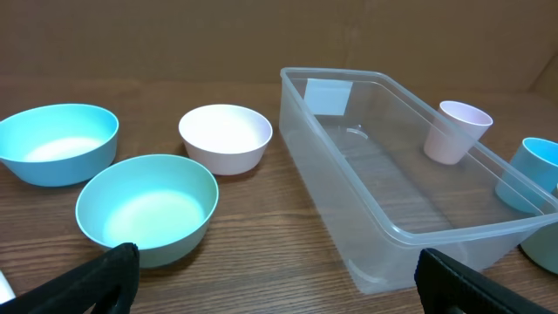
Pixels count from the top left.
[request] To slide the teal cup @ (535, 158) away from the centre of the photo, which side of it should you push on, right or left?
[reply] Left.
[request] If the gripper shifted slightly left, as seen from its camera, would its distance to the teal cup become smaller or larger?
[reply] Larger.
